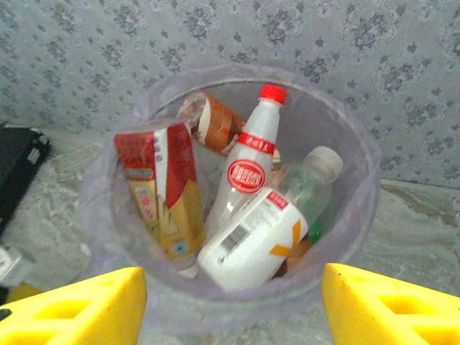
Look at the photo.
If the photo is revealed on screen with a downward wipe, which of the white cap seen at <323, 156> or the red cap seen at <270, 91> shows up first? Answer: The red cap
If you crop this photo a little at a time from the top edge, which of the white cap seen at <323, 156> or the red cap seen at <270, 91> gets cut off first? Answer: The red cap
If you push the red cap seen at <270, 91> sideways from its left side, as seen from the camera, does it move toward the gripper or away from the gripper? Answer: Away from the gripper
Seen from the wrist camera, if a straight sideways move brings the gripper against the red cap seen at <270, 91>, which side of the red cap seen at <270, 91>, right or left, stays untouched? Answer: Right
